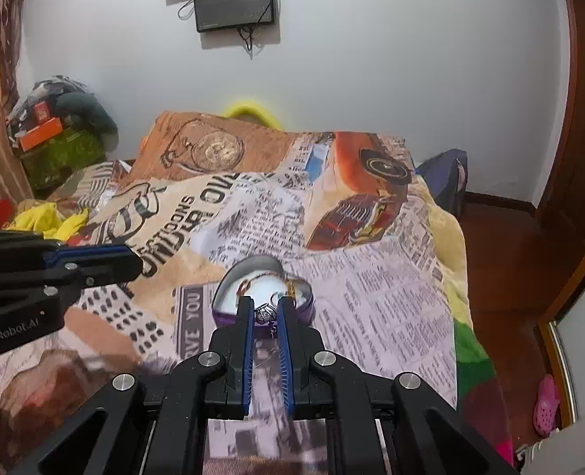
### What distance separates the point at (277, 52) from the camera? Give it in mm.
That's 1149 millimeters.

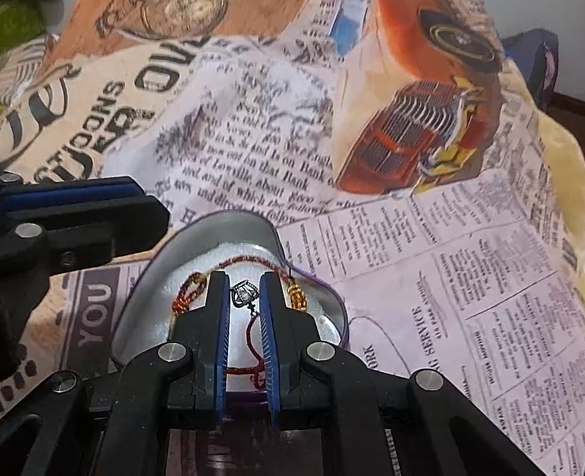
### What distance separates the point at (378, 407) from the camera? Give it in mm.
That's 69 millimeters.

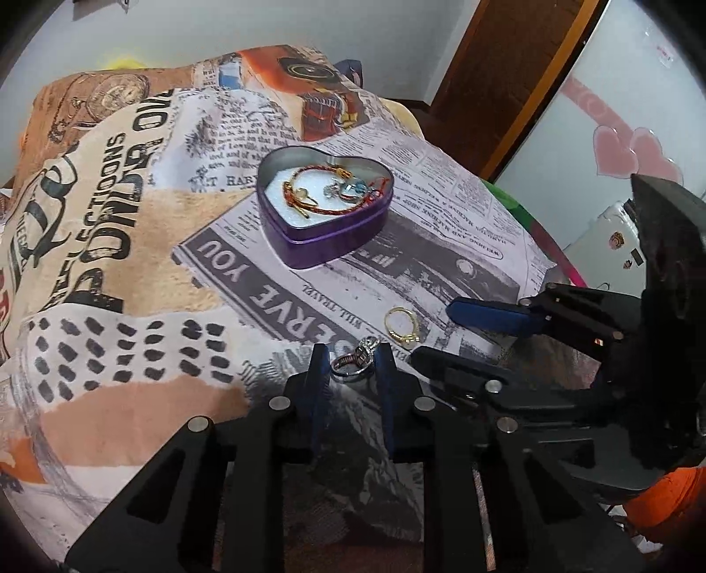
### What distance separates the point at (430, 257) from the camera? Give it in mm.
That's 187 millimeters.

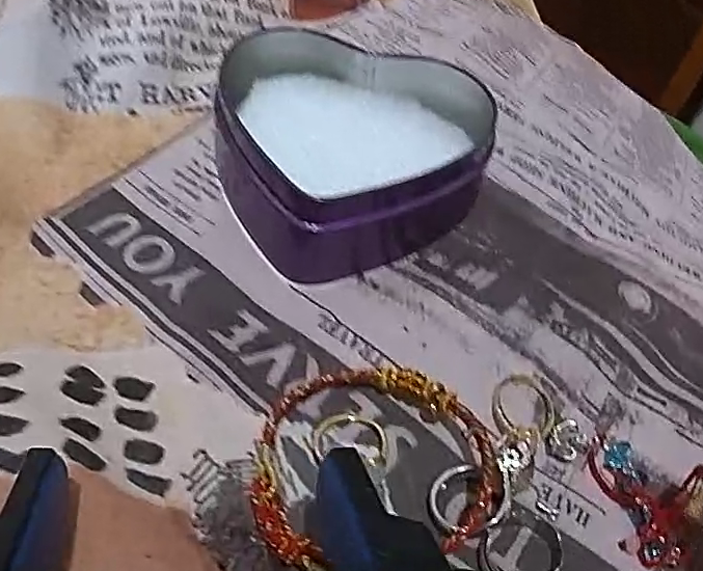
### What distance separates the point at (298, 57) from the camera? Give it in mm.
That's 236 millimeters.

